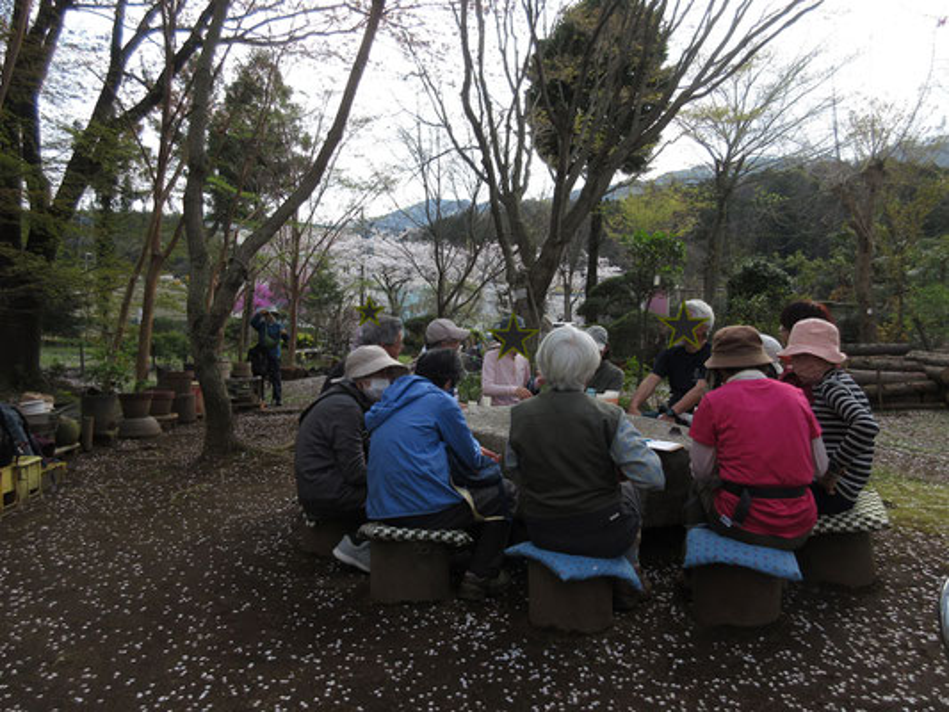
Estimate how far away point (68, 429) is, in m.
6.070
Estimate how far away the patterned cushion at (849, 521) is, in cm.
276.7
